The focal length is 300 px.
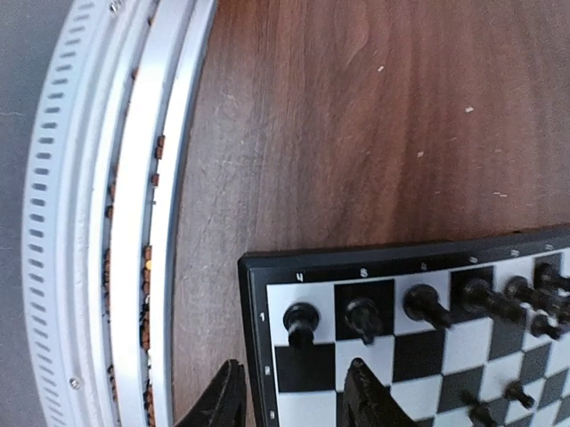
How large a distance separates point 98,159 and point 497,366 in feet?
0.930

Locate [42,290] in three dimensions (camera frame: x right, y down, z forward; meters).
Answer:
(-0.178, 0.057, 0.162)

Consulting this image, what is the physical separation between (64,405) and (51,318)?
0.267 feet

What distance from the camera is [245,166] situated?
162mm

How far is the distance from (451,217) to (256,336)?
0.417 ft

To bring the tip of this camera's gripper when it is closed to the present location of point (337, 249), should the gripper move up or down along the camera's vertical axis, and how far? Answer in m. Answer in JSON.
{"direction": "up", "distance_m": 0.035}

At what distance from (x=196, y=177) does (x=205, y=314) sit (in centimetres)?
7.8

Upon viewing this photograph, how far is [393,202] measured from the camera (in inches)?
6.30

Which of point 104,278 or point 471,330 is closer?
point 471,330

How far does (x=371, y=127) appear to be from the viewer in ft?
0.526

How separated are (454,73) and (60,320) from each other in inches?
12.37

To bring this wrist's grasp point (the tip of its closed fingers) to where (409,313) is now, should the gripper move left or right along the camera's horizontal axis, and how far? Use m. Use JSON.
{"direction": "right", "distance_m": 0.059}

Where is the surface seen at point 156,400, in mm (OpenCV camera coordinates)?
(-90, 128, 163)

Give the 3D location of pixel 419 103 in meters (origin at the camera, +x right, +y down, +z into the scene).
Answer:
(0.076, -0.063, 0.160)

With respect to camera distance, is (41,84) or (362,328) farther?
(41,84)

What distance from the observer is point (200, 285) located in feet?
0.534

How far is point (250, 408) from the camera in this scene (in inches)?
6.31

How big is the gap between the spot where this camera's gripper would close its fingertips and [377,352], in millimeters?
71

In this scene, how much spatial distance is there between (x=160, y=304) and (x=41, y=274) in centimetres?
10.1

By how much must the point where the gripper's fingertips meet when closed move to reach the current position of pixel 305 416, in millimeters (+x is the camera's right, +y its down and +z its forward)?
(7, 63, 53)

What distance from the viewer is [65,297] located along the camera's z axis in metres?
0.161

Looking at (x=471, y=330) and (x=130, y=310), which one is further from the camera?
(x=130, y=310)

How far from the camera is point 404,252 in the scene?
0.144 meters

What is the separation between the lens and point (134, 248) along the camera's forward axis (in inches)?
6.44

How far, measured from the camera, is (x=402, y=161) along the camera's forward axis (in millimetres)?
160
